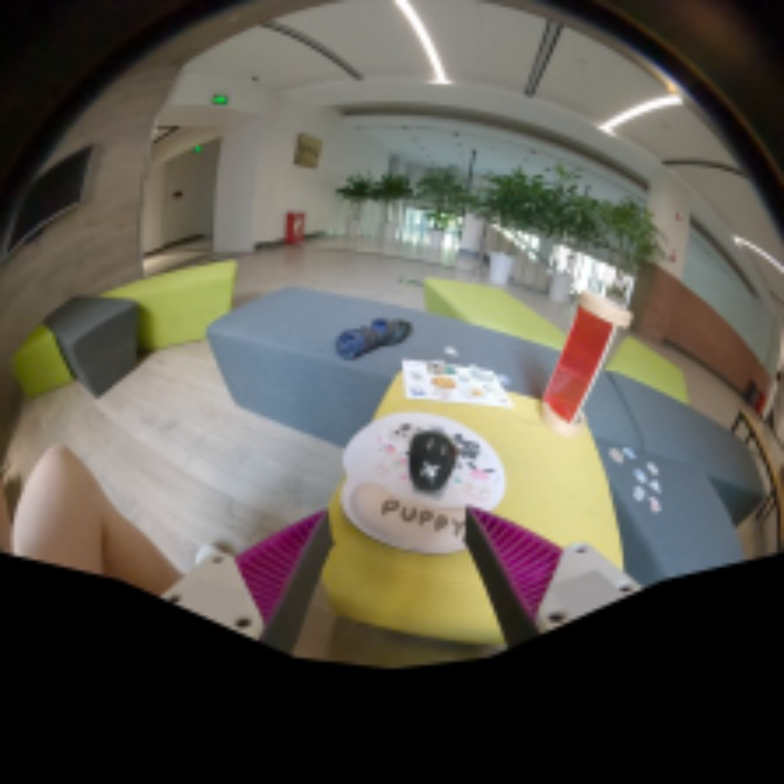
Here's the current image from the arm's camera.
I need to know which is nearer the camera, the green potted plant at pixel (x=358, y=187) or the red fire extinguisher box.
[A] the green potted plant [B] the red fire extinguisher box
B

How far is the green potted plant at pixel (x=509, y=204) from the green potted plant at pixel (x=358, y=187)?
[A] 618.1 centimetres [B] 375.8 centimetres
B

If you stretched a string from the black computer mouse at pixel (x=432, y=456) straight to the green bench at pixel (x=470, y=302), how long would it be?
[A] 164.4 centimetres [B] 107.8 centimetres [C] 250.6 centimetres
B

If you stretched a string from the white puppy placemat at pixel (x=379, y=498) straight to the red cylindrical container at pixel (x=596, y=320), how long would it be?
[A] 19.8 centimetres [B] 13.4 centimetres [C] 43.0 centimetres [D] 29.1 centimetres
C

